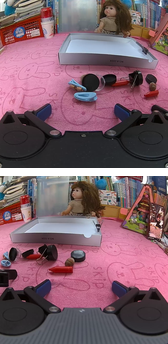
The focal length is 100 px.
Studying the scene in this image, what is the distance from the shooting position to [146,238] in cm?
35.8

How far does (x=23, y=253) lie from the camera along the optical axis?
0.211 metres

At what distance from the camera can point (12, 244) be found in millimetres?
261

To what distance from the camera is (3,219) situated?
52.9cm

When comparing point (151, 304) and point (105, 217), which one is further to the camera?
point (105, 217)

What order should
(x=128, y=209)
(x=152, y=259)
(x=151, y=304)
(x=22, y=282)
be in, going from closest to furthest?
(x=151, y=304) → (x=22, y=282) → (x=152, y=259) → (x=128, y=209)

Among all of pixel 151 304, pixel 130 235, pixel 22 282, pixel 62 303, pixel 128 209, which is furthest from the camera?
pixel 128 209

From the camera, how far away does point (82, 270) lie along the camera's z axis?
0.191 meters

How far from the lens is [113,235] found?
344mm

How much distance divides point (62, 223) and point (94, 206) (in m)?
0.183

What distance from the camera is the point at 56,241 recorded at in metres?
0.261

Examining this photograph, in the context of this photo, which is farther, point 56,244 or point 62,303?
point 56,244

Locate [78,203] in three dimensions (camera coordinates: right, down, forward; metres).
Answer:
(-0.028, -0.301, 0.451)

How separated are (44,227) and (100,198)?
1.281 ft

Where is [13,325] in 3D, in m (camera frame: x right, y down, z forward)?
(-0.039, 0.037, 0.033)

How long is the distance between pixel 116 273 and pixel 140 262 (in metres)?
0.086

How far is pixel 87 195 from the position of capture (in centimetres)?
39.6

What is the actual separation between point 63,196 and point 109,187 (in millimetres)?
318

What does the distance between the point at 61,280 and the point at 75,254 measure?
6.9cm

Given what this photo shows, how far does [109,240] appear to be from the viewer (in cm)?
30.5

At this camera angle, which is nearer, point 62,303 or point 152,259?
point 62,303

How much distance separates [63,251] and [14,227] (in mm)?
420

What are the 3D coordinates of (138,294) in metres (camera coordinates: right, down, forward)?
(0.054, 0.034, 0.079)
